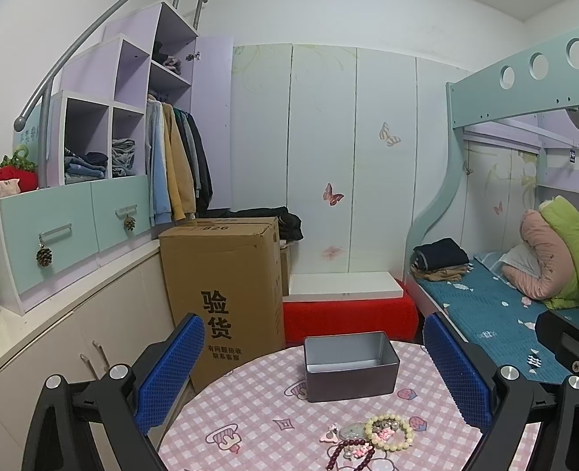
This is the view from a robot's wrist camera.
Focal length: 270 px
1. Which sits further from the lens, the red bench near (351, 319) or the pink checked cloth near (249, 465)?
red bench
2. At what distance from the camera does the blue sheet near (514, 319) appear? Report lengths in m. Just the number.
0.92
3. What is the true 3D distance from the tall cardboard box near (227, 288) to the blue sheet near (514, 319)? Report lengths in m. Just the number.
1.31
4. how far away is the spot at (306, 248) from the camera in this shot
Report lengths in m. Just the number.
1.75
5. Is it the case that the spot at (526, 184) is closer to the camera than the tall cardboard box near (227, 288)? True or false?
false
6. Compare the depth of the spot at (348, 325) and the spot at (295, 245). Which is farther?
spot at (295, 245)
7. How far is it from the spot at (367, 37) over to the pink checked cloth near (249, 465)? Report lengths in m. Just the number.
2.04
